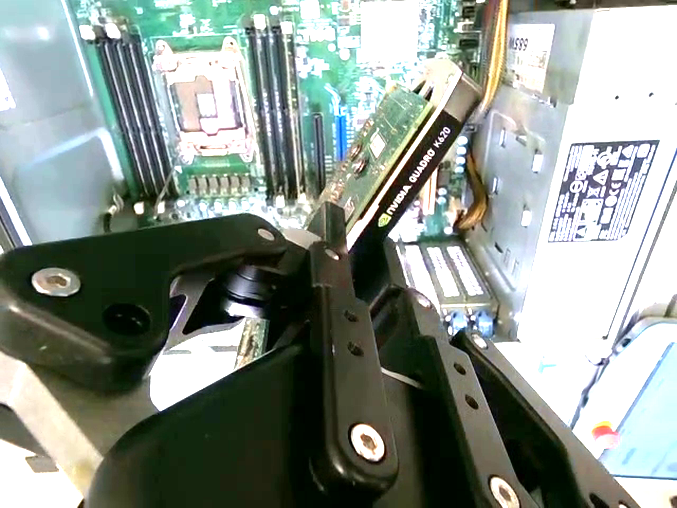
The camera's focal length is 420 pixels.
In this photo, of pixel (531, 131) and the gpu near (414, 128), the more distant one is pixel (531, 131).
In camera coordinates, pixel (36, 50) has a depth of 28.9 centimetres.
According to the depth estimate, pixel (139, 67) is 34.4 centimetres from the camera.
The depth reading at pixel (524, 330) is 30.2 centimetres.
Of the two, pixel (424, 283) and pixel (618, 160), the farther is pixel (424, 283).
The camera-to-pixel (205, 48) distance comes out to 34.0 centimetres.
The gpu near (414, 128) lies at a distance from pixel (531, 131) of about 18.1 centimetres.
